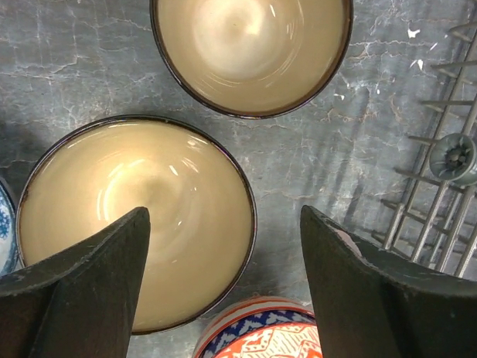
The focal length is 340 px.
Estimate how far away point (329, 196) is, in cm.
27.6
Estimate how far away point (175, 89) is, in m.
0.23
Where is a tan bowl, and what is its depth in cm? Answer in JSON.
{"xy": [253, 41], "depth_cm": 22.9}
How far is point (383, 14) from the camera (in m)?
0.25
